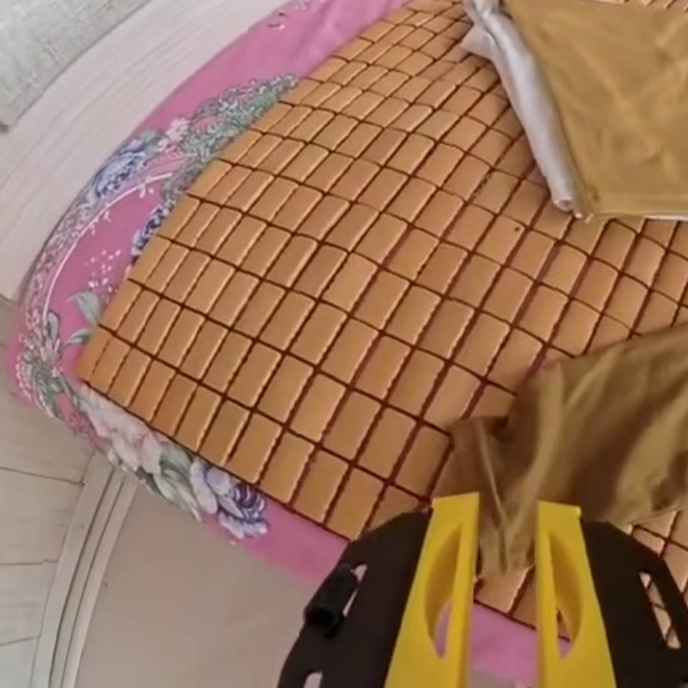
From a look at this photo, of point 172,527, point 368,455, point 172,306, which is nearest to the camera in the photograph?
point 368,455

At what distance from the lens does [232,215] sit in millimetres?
407

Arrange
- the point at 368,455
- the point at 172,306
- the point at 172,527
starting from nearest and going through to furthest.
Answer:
the point at 368,455
the point at 172,306
the point at 172,527

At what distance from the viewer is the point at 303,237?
1.250ft

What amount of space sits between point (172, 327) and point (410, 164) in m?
0.235

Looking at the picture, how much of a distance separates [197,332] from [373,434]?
0.168m

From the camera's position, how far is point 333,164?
1.354 feet

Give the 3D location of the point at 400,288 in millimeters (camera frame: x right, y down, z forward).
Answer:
(40, -41, 344)

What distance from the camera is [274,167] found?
0.425 metres

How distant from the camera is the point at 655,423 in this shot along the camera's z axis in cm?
26.1

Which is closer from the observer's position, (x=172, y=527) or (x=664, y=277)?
(x=664, y=277)

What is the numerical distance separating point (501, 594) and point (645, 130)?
42.4 cm

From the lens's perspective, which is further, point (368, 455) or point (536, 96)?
point (536, 96)

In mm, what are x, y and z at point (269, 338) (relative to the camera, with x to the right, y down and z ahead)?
(-55, -5, 348)

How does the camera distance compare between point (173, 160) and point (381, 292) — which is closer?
point (381, 292)

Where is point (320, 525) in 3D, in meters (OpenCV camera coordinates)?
(-0.020, 0.116, 0.288)

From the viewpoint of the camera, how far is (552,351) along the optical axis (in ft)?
0.987

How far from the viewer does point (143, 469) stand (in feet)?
1.210

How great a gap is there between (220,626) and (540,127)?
1.001 m

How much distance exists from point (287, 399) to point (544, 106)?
34.6cm

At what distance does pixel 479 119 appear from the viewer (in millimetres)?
410

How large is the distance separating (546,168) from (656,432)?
235 mm

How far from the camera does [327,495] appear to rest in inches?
11.53
